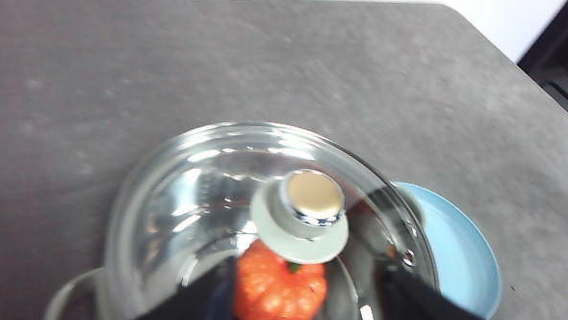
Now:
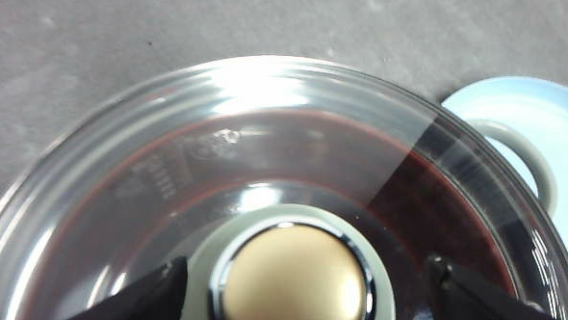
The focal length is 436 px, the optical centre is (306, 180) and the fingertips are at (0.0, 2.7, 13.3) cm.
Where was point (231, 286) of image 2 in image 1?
[290, 187]
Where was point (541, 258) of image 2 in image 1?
[413, 235]
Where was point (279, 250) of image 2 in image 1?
[308, 180]
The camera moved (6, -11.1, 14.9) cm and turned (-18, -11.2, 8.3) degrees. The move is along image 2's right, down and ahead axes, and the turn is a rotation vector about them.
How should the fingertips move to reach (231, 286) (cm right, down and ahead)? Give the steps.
Same point in image 1: (290, 187)
Lens distortion: small
With the camera's turn undone = (290, 187) rotated by (18, 11.2, -8.3) degrees = (368, 41)
Parallax in y = 41 - 286 = -245 px
Pixels from centre = 41 - 180 = -139 px
Depth = (focal length * move down - pixels from centre * move ahead) / parallax = (436 * (-11.1) - (-139) * 14.9) / (-245) = (-4839.6 - (-2071.1)) / (-245) = -2768.5 / (-245) = 11.3 cm
Right of the camera = (x - centre x) * depth / focal length = (231 - 306) * 11.3 / 436 = -1.9 cm
Down from the camera = (y - centre y) * depth / focal length = (286 - 180) * 11.3 / 436 = 2.7 cm
From the fingertips = (right, down, depth) - fingertips = (-1.9, 2.7, 11.3) - (0.0, 2.7, 13.3) = (-1.9, 0.0, -2.0) cm
Would the fingertips close on that exact spot? yes
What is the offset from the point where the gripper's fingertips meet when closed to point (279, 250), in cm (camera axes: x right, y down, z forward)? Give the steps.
Same point in image 1: (308, 180)
Lens distortion: small
With the camera's turn undone = (308, 180) rotated by (18, 11.2, -8.3) degrees = (387, 30)
Parallax in y = 30 - 250 = -220 px
Pixels from centre = 30 - 180 = -150 px
Depth = (focal length * move down - pixels from centre * move ahead) / parallax = (436 * (-11.1) - (-150) * 14.9) / (-220) = (-4839.6 - (-2235)) / (-220) = -2604.6 / (-220) = 11.8 cm
Right of the camera = (x - centre x) * depth / focal length = (279 - 306) * 11.8 / 436 = -0.7 cm
Down from the camera = (y - centre y) * depth / focal length = (250 - 180) * 11.8 / 436 = 1.9 cm
From the fingertips = (right, down, depth) - fingertips = (-0.7, 1.9, 11.8) - (0.0, 2.7, 13.3) = (-0.7, -0.8, -1.5) cm
Would the fingertips close on that exact spot? maybe
